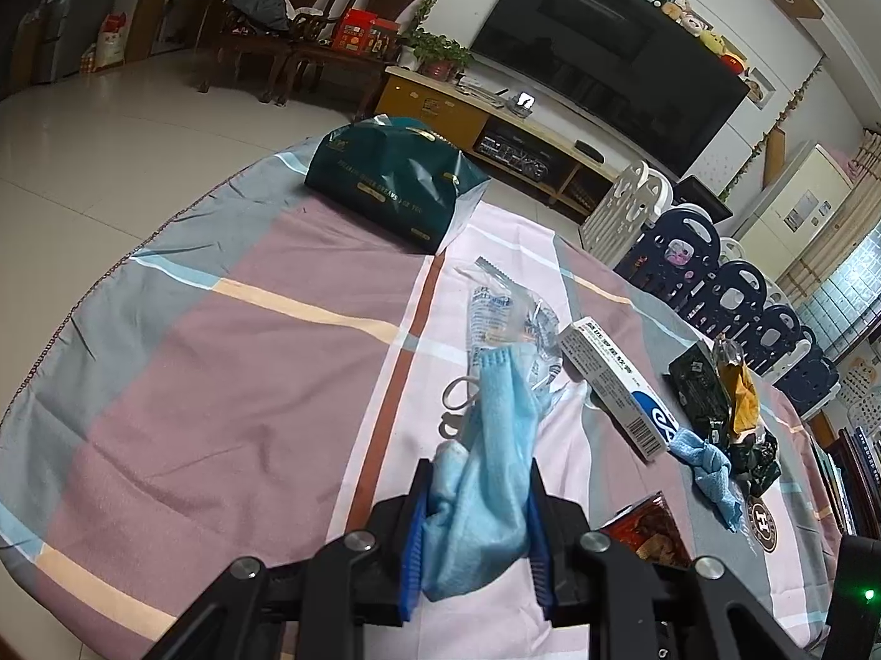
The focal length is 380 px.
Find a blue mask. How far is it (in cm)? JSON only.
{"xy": [485, 472], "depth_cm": 10.2}
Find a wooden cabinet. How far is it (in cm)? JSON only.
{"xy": [440, 108], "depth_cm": 174.1}
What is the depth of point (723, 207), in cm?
214.4
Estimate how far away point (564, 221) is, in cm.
213.3
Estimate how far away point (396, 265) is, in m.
0.30
